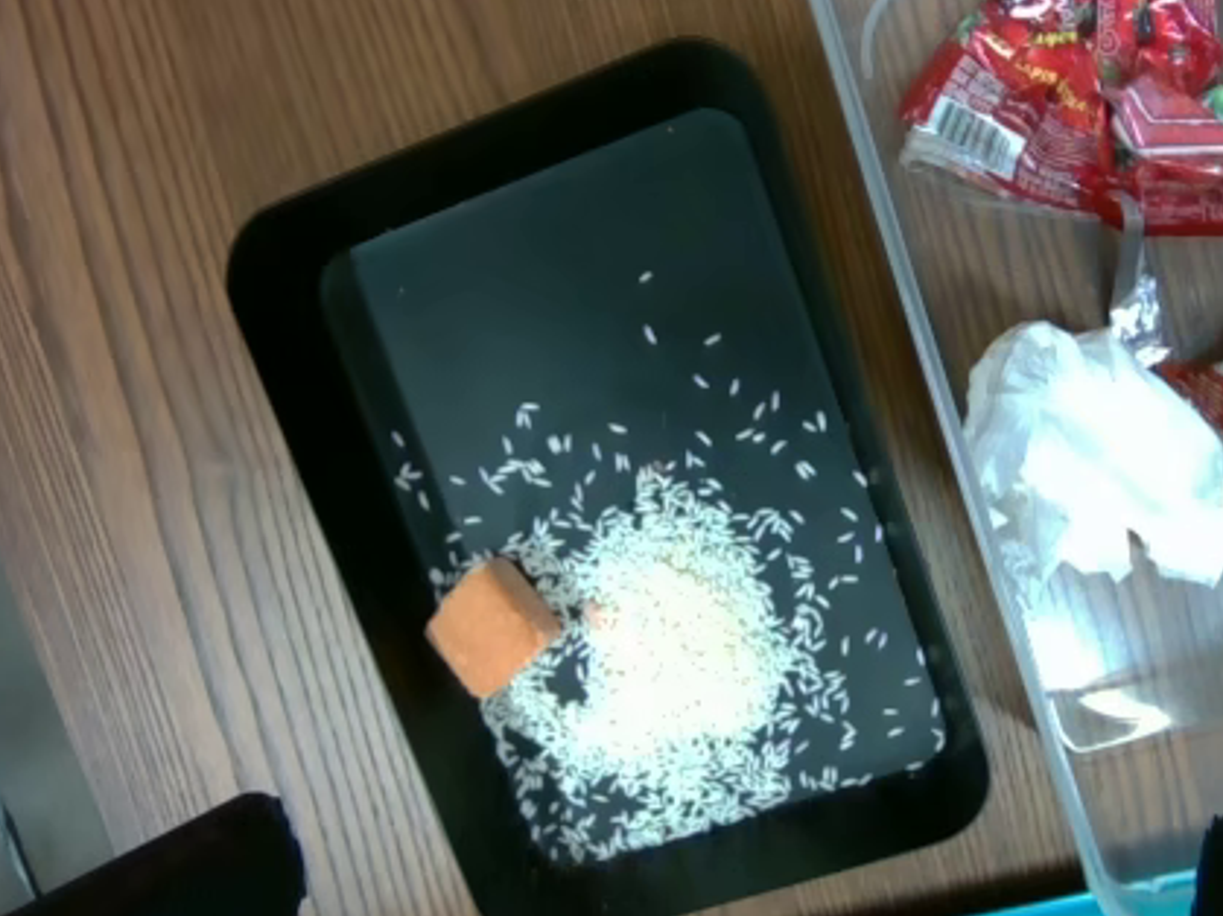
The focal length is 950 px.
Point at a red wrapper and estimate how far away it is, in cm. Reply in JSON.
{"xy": [1061, 45], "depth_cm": 29.3}
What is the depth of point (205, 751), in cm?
37.6
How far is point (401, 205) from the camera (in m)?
0.325
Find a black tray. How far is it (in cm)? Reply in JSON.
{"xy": [386, 389], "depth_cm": 34.5}
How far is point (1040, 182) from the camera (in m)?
0.309
